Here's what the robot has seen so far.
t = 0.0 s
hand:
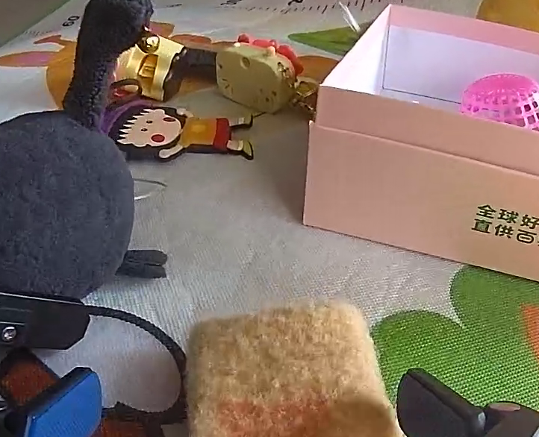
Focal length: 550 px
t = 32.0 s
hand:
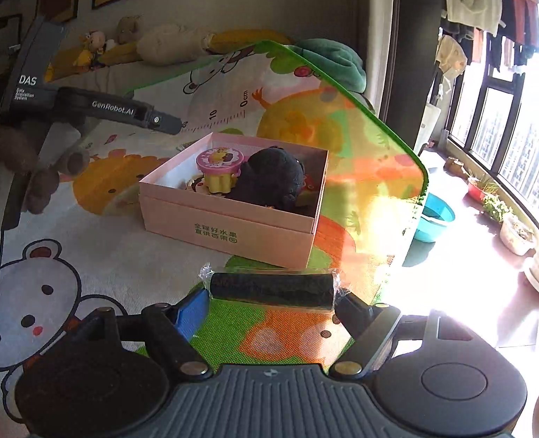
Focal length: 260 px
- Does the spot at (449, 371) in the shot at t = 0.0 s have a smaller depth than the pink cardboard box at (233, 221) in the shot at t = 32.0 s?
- Yep.
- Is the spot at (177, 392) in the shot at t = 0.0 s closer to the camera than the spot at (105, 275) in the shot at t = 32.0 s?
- Yep.
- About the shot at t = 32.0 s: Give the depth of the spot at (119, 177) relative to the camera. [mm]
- Roughly 410 mm.
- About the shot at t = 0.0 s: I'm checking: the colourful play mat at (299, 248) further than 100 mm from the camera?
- Yep.
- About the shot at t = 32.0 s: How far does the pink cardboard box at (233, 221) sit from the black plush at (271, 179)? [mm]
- Roughly 60 mm.
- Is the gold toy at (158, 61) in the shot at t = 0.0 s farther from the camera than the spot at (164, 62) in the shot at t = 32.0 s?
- Nope.
